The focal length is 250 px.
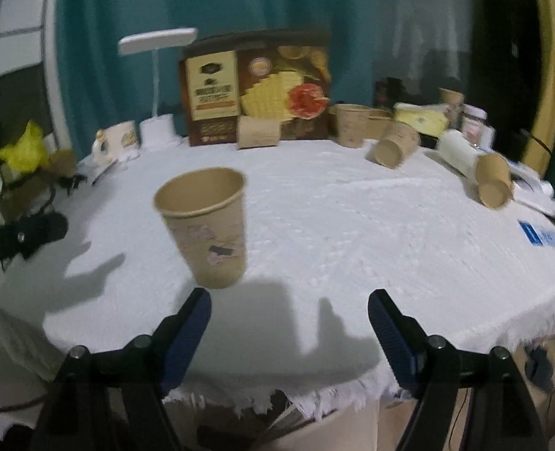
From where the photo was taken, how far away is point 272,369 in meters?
0.145

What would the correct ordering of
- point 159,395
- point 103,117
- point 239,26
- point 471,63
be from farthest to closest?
point 471,63 → point 103,117 → point 239,26 → point 159,395

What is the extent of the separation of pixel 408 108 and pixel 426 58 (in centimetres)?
75.1

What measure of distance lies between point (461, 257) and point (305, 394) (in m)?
0.202

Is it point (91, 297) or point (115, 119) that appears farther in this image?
point (115, 119)

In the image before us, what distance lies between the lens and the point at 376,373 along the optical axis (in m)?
0.140

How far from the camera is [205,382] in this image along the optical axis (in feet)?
0.455

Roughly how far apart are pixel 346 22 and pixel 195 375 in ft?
2.223

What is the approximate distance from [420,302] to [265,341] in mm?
129

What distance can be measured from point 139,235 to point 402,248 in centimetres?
30.0

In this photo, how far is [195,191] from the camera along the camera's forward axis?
0.209 meters

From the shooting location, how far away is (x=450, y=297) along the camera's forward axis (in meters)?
0.171

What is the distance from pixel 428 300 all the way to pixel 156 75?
65.8 cm

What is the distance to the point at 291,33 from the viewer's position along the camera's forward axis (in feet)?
1.288

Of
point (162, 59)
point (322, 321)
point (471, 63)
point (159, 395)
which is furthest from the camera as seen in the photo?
point (471, 63)

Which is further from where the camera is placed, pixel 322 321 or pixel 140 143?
pixel 140 143

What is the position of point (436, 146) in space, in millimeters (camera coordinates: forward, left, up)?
(454, -357, 180)

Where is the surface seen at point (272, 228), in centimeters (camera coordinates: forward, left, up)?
(26.9, 0.5, -0.3)

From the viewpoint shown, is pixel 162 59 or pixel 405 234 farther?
pixel 162 59

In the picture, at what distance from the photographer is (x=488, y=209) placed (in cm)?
26.6

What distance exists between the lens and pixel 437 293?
177 mm

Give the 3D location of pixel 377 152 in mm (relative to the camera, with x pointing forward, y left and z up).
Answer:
(387, -171, 125)

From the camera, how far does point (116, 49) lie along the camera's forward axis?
1.500 feet
